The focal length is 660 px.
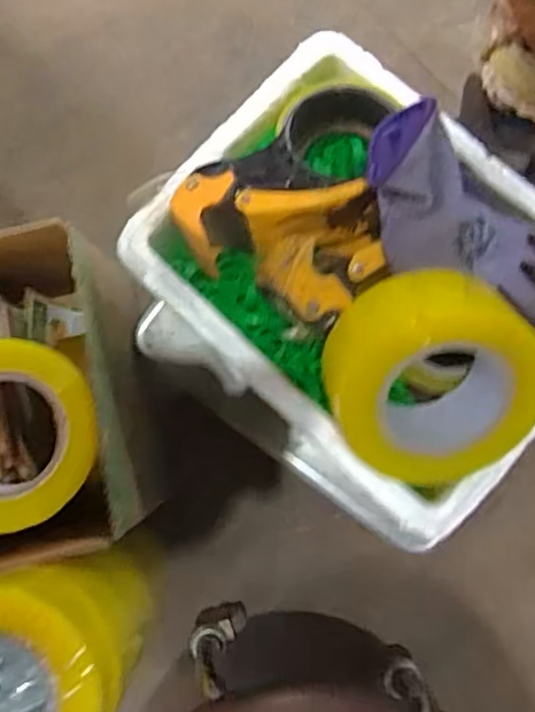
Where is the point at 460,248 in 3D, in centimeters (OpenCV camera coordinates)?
(12.2, -6.9, 41.3)

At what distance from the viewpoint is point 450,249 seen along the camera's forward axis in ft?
1.357

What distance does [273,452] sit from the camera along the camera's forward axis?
1.970 ft

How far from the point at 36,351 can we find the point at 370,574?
1.360ft

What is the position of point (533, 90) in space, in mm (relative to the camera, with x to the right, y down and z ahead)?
(204, -204, 488)

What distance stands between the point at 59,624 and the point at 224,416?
0.796 feet

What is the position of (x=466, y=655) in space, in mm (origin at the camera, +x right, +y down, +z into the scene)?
(192, 287, 669)

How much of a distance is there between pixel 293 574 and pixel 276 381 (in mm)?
316

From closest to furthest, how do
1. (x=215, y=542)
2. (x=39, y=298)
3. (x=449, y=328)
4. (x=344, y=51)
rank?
(x=449, y=328), (x=344, y=51), (x=39, y=298), (x=215, y=542)

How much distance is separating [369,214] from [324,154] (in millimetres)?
75

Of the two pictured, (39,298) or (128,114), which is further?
(128,114)

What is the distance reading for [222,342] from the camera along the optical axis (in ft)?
1.457

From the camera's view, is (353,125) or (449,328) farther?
(353,125)

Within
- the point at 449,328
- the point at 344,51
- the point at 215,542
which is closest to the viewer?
the point at 449,328

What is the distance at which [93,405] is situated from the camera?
46.1 cm

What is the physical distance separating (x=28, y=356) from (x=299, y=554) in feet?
1.211

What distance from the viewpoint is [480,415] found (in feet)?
1.354

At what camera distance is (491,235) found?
42.2cm

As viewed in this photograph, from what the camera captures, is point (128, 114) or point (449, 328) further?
point (128, 114)

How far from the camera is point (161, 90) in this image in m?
0.722

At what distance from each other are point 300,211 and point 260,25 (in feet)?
1.396

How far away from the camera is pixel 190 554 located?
0.676m

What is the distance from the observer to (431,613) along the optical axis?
2.221ft
